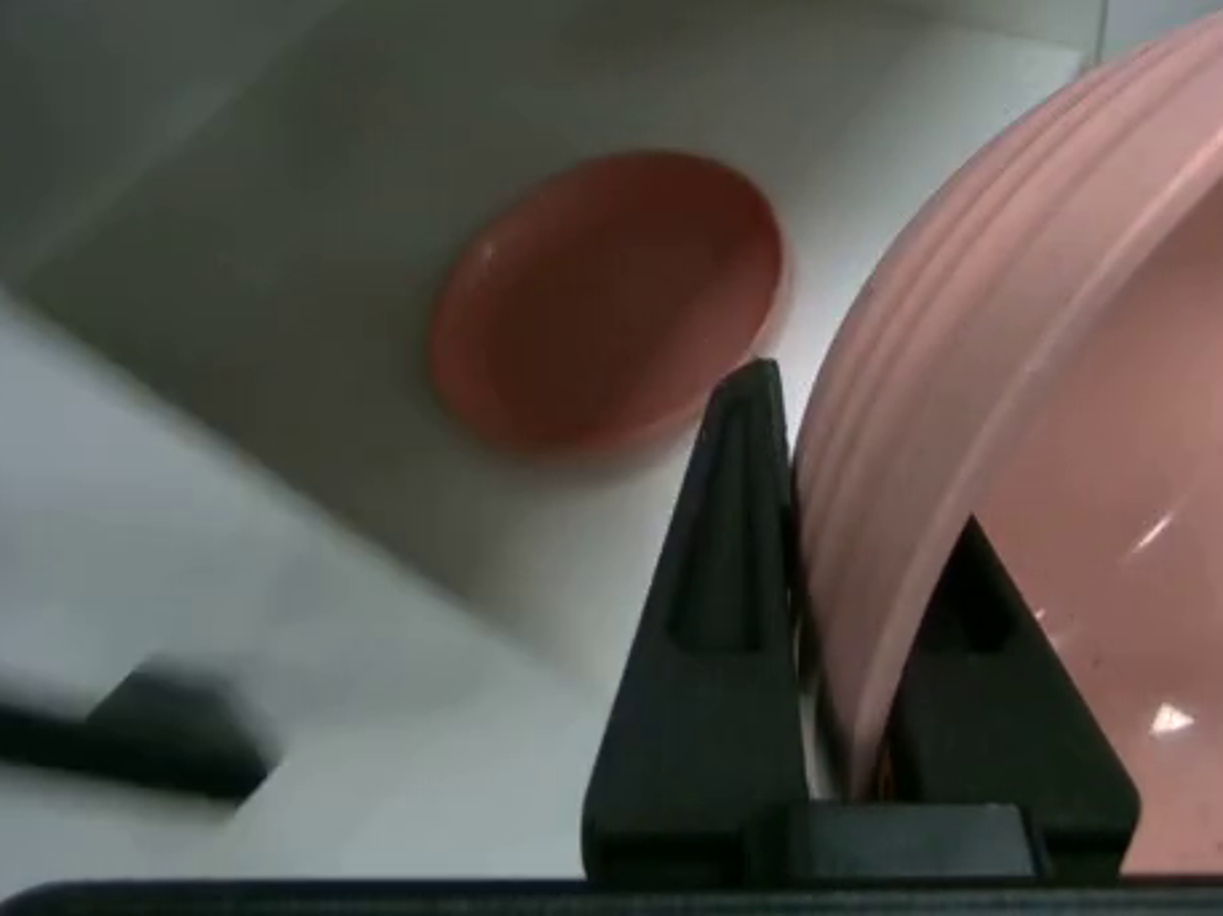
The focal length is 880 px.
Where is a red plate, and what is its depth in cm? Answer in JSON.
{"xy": [607, 295], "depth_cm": 40.0}
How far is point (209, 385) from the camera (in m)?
0.439
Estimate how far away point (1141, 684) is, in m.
0.159
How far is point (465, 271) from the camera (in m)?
0.409
